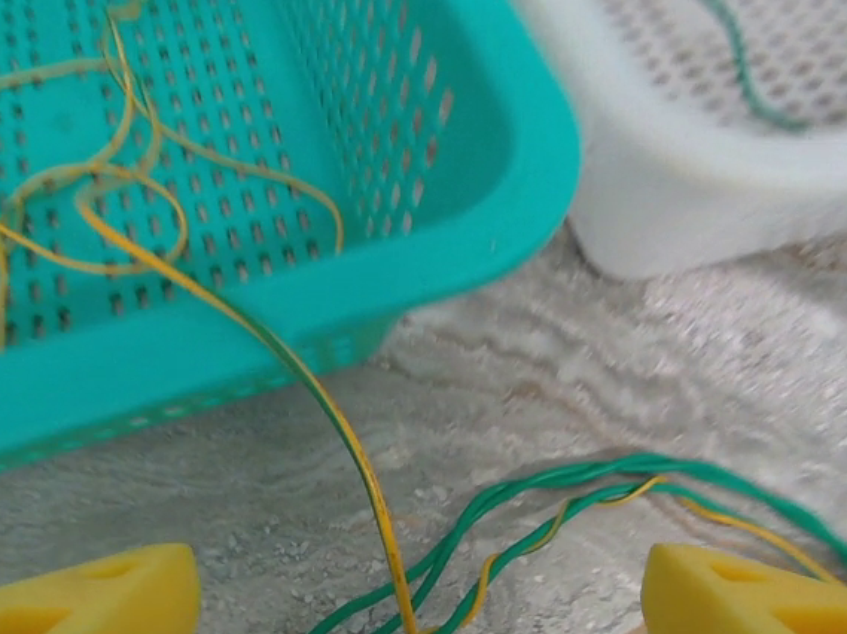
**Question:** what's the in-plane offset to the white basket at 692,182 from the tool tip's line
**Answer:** 5.0 cm to the right and 5.5 cm up

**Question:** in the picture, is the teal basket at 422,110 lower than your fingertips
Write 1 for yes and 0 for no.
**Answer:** 0

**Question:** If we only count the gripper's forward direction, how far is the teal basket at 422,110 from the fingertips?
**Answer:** 8.6 cm

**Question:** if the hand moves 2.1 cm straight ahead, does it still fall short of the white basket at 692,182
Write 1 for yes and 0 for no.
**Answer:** 1

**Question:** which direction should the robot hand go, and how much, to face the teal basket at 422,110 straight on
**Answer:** 0.0 cm to the right and 6.5 cm up

